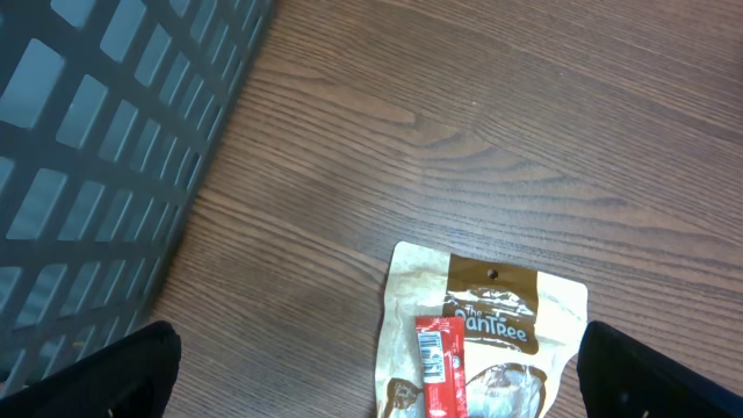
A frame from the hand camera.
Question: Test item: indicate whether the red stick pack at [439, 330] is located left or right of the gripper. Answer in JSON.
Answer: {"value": "right"}

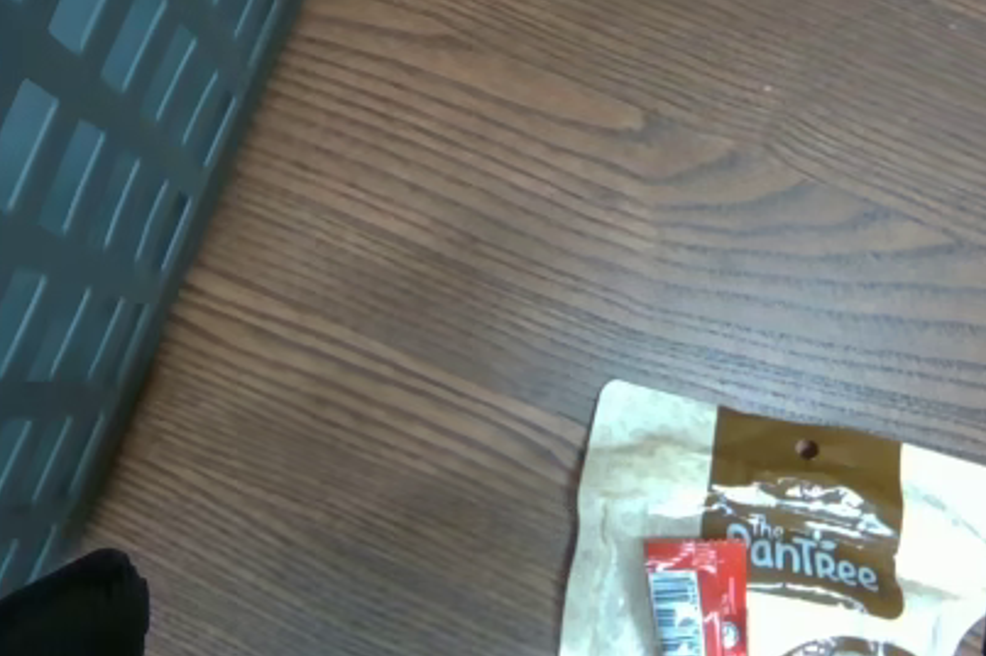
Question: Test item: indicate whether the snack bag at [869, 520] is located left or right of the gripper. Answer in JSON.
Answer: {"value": "right"}

